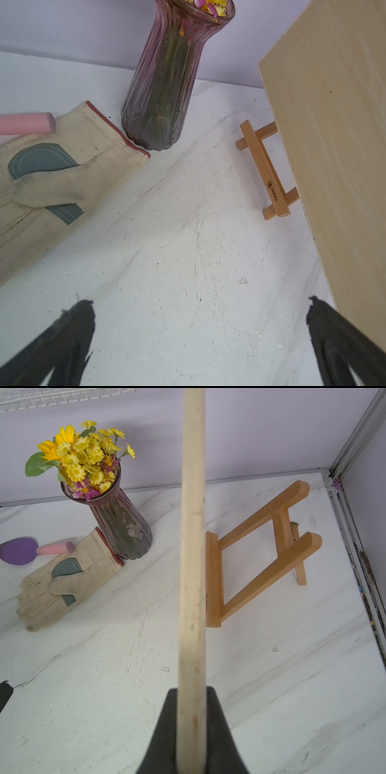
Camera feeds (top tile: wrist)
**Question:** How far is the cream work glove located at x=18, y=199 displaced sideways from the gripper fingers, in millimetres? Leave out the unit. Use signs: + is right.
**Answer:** -211

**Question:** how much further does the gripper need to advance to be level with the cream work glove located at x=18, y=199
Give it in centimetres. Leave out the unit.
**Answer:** 15.1

